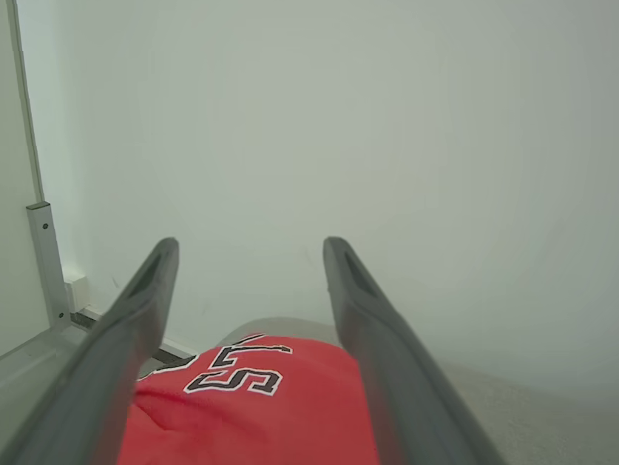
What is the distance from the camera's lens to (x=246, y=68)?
1.795 feet

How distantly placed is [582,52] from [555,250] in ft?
0.756

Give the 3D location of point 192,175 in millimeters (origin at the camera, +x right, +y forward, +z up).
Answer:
(-211, 623, 105)

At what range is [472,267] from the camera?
0.529m

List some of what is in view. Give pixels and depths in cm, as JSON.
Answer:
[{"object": "grey metal frame post", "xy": [42, 259], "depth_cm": 67.5}, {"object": "garment", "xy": [253, 415], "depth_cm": 24.6}]

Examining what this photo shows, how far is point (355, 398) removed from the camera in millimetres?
294

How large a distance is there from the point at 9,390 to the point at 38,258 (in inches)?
11.60

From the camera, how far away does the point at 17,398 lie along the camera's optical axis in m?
0.633

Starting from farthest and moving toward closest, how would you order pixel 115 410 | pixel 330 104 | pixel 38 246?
pixel 38 246, pixel 330 104, pixel 115 410

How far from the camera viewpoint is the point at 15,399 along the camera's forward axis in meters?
0.628

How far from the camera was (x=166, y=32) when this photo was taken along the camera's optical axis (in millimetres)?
570

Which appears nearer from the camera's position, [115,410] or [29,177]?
[115,410]

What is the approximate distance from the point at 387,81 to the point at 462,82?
9.0 centimetres

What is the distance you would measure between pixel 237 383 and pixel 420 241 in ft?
1.183

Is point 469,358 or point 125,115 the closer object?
point 469,358

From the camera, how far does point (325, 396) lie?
283 millimetres

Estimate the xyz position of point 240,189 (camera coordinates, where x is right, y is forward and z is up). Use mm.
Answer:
(-118, 602, 73)

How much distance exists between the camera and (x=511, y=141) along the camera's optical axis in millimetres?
481
